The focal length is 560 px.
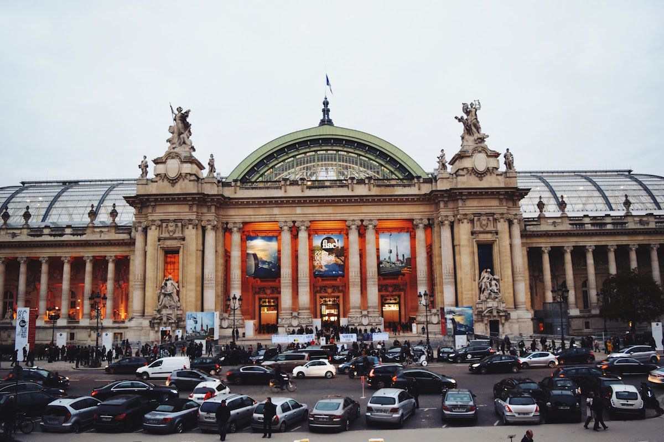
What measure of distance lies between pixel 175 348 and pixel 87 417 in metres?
26.6

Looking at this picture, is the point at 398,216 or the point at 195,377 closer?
the point at 195,377

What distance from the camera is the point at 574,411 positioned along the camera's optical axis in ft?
73.4

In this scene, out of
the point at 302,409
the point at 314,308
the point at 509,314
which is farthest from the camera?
the point at 314,308

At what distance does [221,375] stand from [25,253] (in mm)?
42601

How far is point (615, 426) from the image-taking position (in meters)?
21.8

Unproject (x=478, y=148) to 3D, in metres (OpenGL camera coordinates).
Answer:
(16.08, 7.90, -61.03)

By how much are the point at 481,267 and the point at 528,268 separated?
38.7 ft

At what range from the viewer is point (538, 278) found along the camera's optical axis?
226ft

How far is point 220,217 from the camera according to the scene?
61500 millimetres

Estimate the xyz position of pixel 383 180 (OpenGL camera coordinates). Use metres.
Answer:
(5.75, 4.50, -62.59)

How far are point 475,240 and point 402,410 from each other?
39.4m

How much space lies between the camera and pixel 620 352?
125 feet

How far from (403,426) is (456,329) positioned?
30.2 meters

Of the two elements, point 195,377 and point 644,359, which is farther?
point 644,359

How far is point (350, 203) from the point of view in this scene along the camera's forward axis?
203 ft

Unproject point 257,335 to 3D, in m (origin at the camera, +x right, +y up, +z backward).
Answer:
(-8.35, -12.72, -62.06)

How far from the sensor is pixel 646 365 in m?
32.9

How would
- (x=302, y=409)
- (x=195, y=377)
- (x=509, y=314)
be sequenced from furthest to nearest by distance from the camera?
(x=509, y=314) > (x=195, y=377) > (x=302, y=409)

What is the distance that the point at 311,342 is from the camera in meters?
49.6

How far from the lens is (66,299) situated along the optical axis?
65562mm

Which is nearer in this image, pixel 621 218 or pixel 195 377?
pixel 195 377

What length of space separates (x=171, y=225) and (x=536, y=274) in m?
43.8
